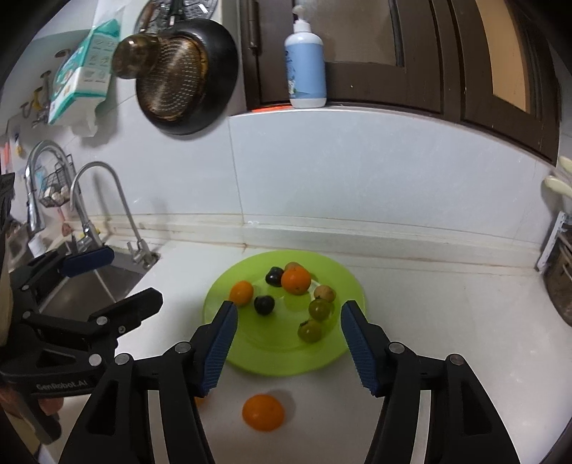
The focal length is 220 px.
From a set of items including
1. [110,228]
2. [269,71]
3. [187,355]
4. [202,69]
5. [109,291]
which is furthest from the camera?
[110,228]

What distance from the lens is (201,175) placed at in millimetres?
380

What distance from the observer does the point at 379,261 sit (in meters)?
0.368

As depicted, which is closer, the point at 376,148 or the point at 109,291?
the point at 376,148

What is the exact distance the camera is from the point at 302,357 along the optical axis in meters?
0.222

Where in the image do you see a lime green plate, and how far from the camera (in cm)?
(264, 360), 22.0 cm

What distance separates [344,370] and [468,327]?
200mm

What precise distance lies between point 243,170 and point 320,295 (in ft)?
0.790

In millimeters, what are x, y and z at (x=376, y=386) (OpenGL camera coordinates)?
(30, -49, -61)

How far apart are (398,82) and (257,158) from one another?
0.929 feet

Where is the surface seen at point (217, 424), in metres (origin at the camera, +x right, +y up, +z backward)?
(-0.075, -0.187, -0.163)

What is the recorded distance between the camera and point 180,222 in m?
0.450

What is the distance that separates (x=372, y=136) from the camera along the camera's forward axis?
278 millimetres

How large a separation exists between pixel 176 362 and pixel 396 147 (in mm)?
349

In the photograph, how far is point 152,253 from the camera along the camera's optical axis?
43.7 centimetres

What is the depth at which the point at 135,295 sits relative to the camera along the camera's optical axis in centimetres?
10.8

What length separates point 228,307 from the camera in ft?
0.353

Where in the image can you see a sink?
[89,288]

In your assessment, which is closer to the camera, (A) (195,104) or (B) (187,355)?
(B) (187,355)
